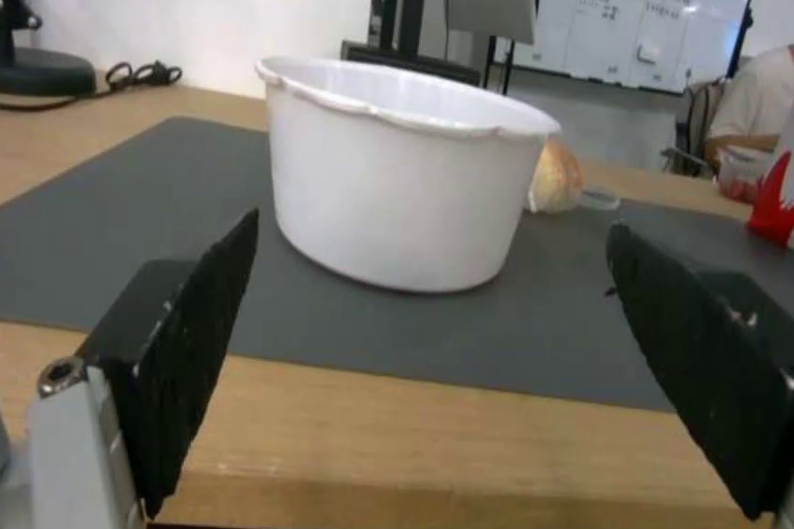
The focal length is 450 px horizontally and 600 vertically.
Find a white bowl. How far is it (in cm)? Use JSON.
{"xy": [404, 168], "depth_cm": 25.4}
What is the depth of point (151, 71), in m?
0.726
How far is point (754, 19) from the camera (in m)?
2.889
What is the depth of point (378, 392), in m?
0.221
